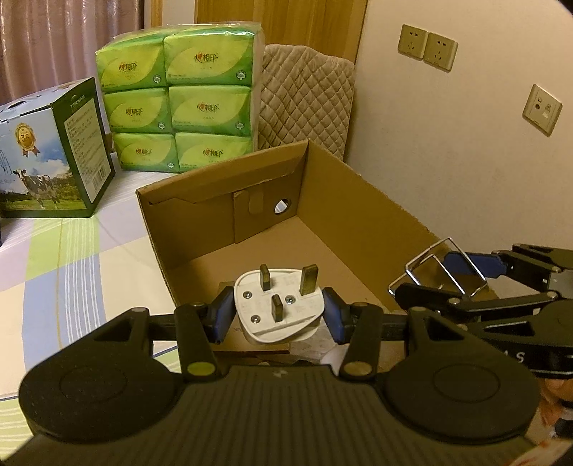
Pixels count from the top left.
**Question:** From where the camera sits, does the white three-pin plug near (277,304) lie nearer than the open cardboard box near (343,215)?
**Answer:** yes

**Question:** Which is the closer of the two, the point at (379,150) or the checked bed cover near (71,258)?
**Answer:** checked bed cover near (71,258)

**Question:** Would the point at (101,95) be more than 81 centimetres from the camera in this shot?
**Answer:** no

**Question:** In this picture, how far from the camera is the point at (252,190) (centimetres)? Just the number.
**Answer:** 30.8

**Question:** Give me the range from the camera to the point at (424,156). Use centimetres. Just the number.
**Answer:** 64.7

**Question:** If you stretched a string from the open cardboard box near (343,215) straight to the white three-pin plug near (277,304), how long would it be (centimetres)? Just the number.
**Answer:** 21.9

**Question:** Which would the camera see as farther away: the point at (266,79) or the point at (409,253)?
**Answer:** point at (266,79)

